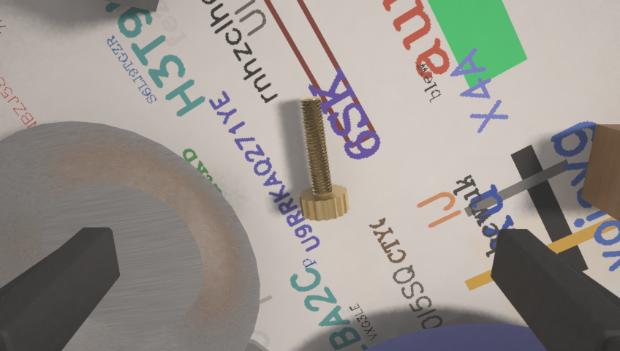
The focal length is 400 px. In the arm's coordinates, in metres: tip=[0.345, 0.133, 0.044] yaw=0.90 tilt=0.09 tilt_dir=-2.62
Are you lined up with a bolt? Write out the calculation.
Bolt: pixel (322, 191)
Going straight down, the gripper lands at: (324, 153)
Gap right in the image ~ 0.000 m
Gap up in the image ~ -0.019 m
Image right, in the arm's axes = (cos(yaw), sin(yaw)) = (cos(0.90), sin(0.90)) = (0.622, 0.783)
Image up, in the arm's axes = (-sin(yaw), cos(yaw)) = (-0.783, 0.622)
Move = gap right * image right + gap up * image up = 0.000 * (0.622, 0.783) + (-0.019) * (-0.783, 0.622) = (0.015, -0.012) m
Target = tip + move = (0.345, 0.133) + (0.015, -0.012) = (0.360, 0.121) m
Distance to move = sqrt(0.015**2 + (-0.012)**2) = 0.019 m
Lined up (within 0.02 m)? 0.019 < 0.02, so yes
